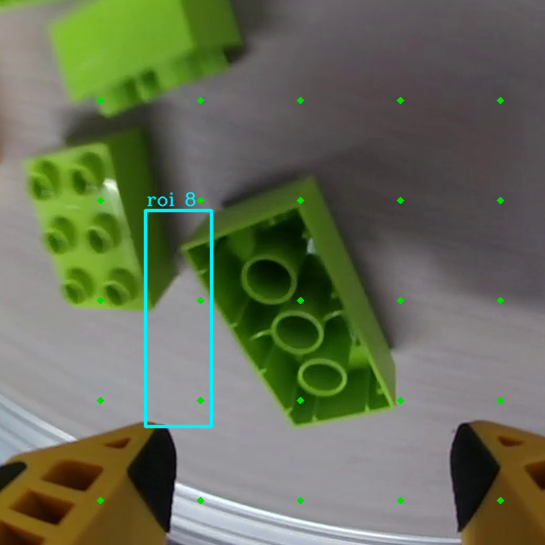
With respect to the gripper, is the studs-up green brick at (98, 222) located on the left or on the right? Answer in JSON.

{"value": "left"}

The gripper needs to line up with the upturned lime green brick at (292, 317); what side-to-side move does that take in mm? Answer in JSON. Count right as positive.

{"right_mm": -10}

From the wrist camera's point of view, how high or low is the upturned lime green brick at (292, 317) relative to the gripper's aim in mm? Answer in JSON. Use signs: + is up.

{"up_mm": 15}

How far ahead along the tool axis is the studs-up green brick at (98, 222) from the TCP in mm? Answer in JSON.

{"value_mm": 34}

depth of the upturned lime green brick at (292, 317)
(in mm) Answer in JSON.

{"value_mm": 110}

